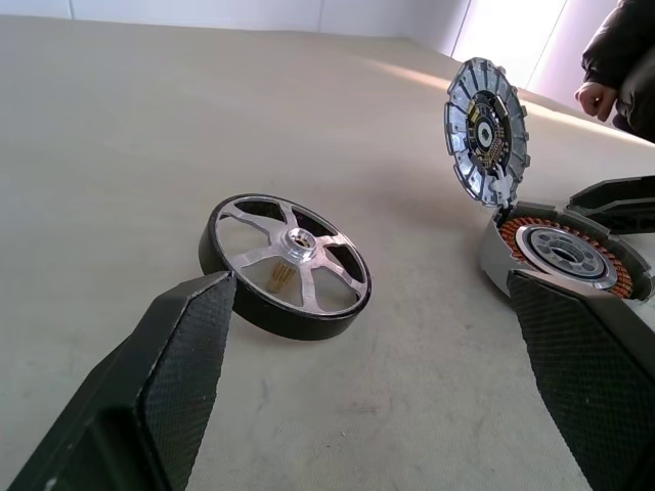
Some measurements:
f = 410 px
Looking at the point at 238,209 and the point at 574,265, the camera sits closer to the point at 238,209.
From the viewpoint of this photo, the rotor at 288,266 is 18 cm away.
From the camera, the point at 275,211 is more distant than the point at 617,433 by 14 cm.
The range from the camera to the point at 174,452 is 7 cm.
